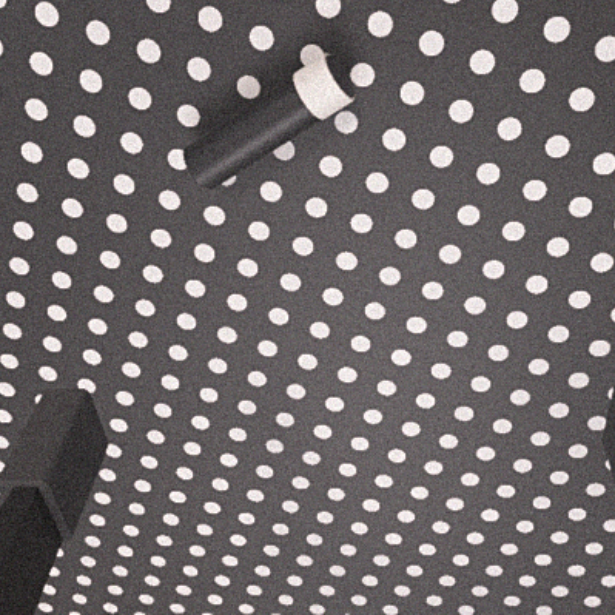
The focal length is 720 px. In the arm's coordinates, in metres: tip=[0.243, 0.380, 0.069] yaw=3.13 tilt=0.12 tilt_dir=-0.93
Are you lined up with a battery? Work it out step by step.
Battery: at (268, 122)
Going straight down, the gripper lands at: (379, 237)
Error right in the image ≈ -0.027 m
Error up in the image ≈ 0.042 m
Image right, in the arm's axes = (cos(yaw), sin(yaw)) = (cos(3.13), sin(3.13)) = (-1.000, 0.012)
Image up, in the arm's axes = (-sin(yaw), cos(yaw)) = (-0.012, -1.000)
Move = error right × image right + error up × image up = -0.027 × (-1.000, 0.012) + 0.042 × (-0.012, -1.000) = (0.026, -0.042) m
Target = tip + move = (0.243, 0.380) + (0.026, -0.042) = (0.269, 0.338) m
Distance to move = √(0.026² + (-0.042)²) = 0.049 m
Lined up (within 0.02 m)? 0.049 ≥ 0.02, so no
